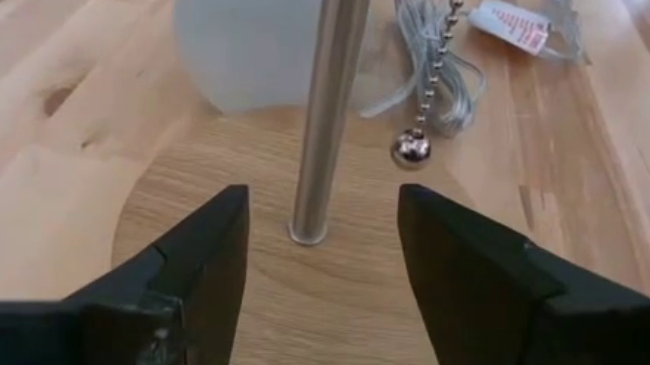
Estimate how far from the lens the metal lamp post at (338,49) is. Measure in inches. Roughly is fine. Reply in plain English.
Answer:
The metal lamp post at (338,49) sits 5 inches from the camera.
